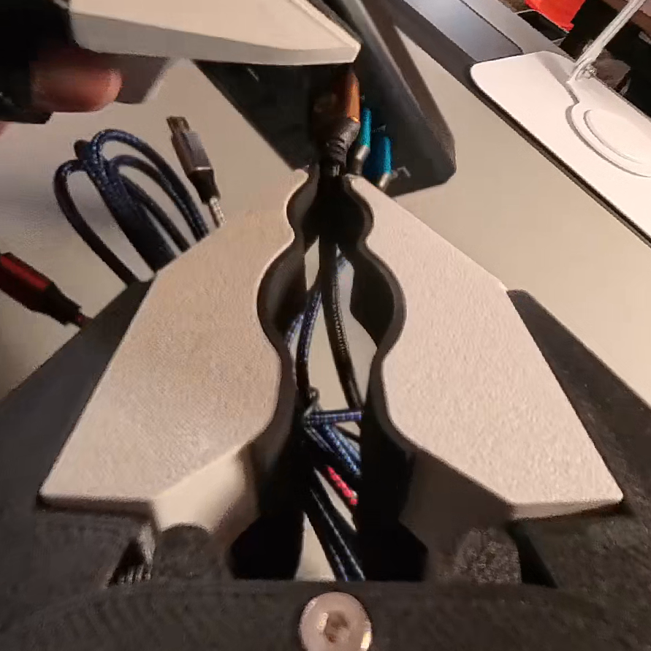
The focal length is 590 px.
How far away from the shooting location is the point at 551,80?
1.545ft

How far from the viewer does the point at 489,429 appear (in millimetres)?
76

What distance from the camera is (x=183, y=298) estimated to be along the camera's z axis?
9.4cm

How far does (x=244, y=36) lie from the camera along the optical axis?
121mm

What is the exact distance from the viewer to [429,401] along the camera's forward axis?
0.079m

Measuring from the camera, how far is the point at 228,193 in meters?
0.274

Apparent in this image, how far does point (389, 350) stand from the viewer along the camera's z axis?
0.086m

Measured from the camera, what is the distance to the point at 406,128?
15.6 cm

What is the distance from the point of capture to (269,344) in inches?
3.40
